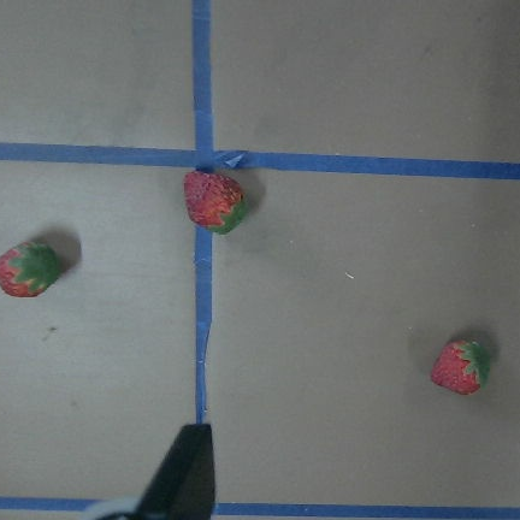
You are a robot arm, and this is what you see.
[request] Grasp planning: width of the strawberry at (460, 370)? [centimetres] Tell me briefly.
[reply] The real width of the strawberry at (460, 370) is roughly 3.0 cm.
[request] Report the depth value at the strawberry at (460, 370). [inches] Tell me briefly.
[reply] From where the picture was taken, the strawberry at (460, 370) is about 12.9 in away.
